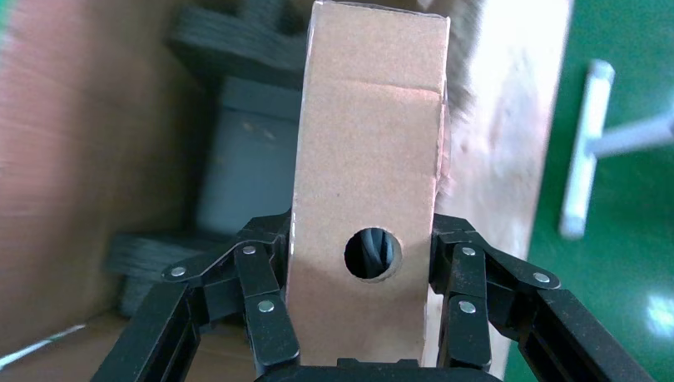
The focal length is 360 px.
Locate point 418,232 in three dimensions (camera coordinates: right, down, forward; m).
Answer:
(0.028, 0.014, 0.125)

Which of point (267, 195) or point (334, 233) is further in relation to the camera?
point (267, 195)

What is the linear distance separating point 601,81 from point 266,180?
0.477 m

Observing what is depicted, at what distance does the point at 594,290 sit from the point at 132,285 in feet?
2.011

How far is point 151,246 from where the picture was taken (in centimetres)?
36.9

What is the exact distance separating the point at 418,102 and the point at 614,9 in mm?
557

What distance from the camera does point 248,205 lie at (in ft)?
1.576

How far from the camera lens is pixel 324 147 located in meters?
0.123

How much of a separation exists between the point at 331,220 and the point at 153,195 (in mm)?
392

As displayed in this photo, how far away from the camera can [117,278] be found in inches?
15.29

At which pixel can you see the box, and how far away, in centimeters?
[367,141], 12.4 centimeters

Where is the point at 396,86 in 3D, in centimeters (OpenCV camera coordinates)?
(2.0, -3.5, 12.4)

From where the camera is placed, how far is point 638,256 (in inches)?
20.80

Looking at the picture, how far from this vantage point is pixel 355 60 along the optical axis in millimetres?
123

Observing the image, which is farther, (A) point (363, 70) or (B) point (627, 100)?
(B) point (627, 100)

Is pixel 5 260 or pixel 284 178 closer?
pixel 5 260

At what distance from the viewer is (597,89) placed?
1.626 ft

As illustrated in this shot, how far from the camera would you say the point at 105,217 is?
376mm
